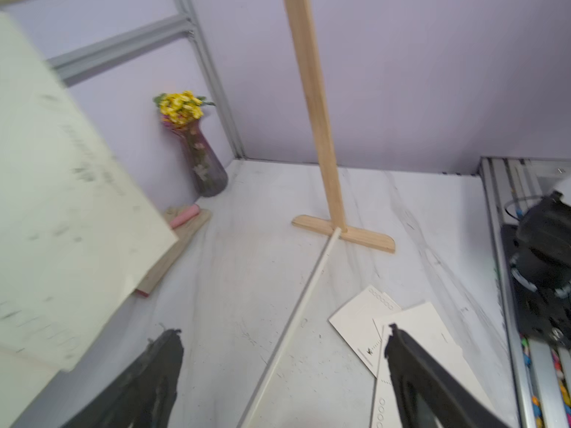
hand move to the wooden post at (322, 129): Right by 5 cm, up by 1 cm, forward by 32 cm
